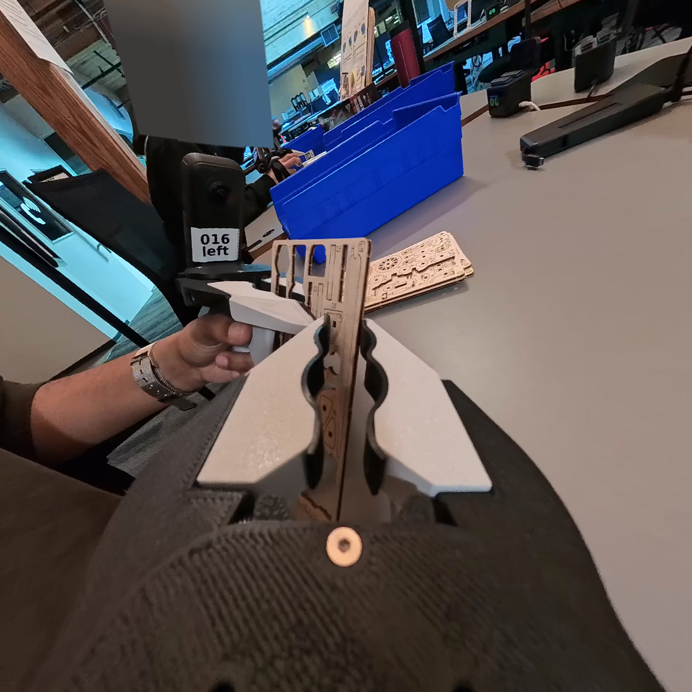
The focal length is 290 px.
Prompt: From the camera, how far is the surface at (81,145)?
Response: Roughly 1.312 metres.

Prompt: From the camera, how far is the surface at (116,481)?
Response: Roughly 0.353 metres.

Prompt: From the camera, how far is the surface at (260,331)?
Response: Roughly 0.191 metres.

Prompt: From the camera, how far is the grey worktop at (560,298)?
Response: Roughly 0.214 metres.

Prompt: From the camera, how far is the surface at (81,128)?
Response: Roughly 1.280 metres.

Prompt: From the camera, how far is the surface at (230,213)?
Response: Roughly 0.241 metres.

